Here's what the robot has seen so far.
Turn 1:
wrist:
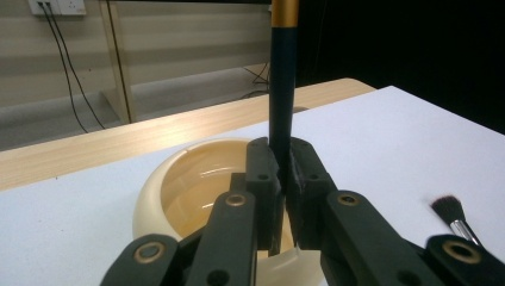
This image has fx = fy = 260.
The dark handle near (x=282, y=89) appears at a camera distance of 9 centimeters.
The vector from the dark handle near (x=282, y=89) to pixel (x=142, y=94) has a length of 159 centimeters.
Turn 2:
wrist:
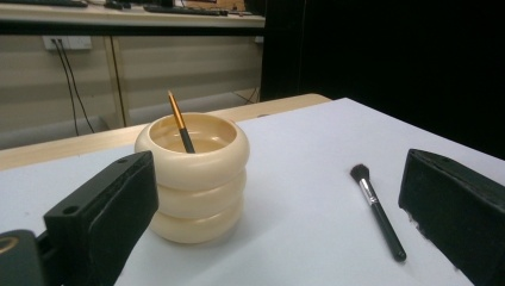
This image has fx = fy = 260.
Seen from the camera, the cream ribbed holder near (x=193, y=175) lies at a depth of 20 centimeters.
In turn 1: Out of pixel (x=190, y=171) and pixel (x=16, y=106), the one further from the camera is pixel (x=16, y=106).
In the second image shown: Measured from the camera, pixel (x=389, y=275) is 24 centimeters away.
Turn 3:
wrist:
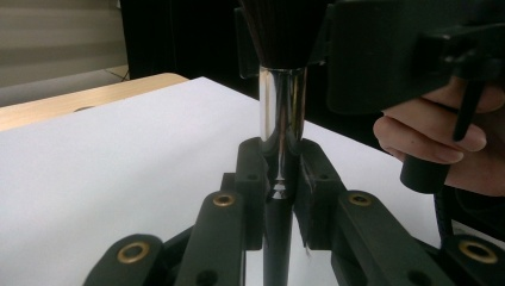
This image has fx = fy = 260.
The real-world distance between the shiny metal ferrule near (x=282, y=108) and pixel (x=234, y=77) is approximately 123 centimeters.
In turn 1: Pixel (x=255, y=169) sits 8 centimeters from the camera.
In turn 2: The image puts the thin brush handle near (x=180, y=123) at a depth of 25 centimeters.
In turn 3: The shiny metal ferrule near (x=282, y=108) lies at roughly 7 centimeters from the camera.
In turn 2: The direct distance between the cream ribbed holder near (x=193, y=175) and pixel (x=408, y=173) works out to 15 centimeters.
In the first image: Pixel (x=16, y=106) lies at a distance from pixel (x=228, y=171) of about 140 centimeters.
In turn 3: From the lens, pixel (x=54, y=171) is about 27 centimeters away.
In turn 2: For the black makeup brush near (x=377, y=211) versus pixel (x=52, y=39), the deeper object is pixel (x=52, y=39).
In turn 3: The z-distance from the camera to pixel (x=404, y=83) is 6 centimeters.
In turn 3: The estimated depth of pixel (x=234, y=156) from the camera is 36 centimeters.
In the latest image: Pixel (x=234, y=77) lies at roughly 125 centimeters from the camera.
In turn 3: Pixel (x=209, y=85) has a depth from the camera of 56 centimeters.
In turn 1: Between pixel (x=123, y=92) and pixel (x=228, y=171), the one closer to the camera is pixel (x=228, y=171).
